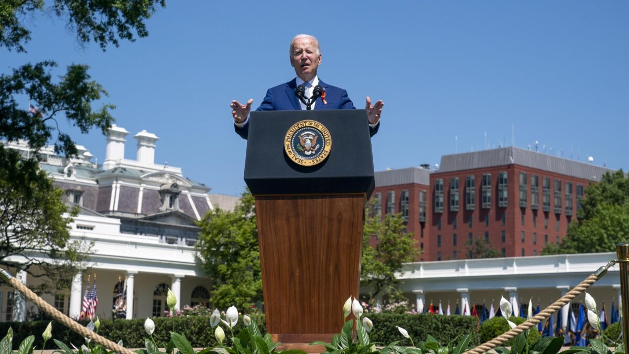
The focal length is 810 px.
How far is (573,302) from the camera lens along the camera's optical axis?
1615 inches

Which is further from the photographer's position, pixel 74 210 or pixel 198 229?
pixel 198 229

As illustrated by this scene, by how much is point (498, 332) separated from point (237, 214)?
24.7 metres

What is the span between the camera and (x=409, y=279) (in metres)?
46.9

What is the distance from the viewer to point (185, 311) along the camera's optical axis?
28.5m

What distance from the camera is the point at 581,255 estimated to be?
41062mm

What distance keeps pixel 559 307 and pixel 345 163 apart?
2036 millimetres

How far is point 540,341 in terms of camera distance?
184 inches

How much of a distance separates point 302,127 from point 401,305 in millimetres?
26849

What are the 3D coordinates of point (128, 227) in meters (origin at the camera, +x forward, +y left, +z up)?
(65.31, 14.94, -4.09)

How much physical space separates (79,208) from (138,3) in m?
18.8

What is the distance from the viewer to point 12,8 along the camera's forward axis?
15.6 m

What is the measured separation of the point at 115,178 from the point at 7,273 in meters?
64.8

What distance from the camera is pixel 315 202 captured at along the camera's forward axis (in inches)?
240

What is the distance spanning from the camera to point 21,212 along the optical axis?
29.0 metres

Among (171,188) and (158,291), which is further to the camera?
(171,188)

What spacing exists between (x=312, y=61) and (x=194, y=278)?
148 feet

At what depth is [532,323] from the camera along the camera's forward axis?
4523mm

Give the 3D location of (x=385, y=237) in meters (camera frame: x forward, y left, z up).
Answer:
(46.00, -3.99, -3.44)

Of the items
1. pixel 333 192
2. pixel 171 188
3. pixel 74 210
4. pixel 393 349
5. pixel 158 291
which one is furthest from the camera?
pixel 171 188

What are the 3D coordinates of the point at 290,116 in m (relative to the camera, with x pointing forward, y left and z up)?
(6.18, 0.18, 0.46)

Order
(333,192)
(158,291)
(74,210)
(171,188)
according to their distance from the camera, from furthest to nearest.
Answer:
(171,188) → (158,291) → (74,210) → (333,192)
